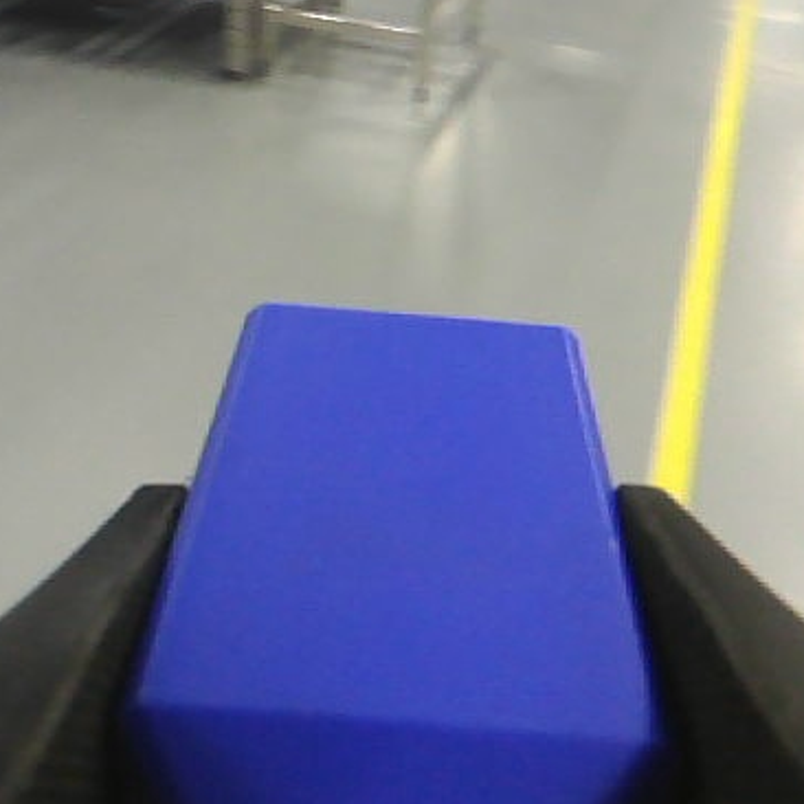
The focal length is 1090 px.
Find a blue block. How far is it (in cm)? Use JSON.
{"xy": [394, 660], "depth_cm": 9.1}
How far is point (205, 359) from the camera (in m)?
1.870
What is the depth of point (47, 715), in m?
0.074
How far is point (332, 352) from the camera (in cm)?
14.0
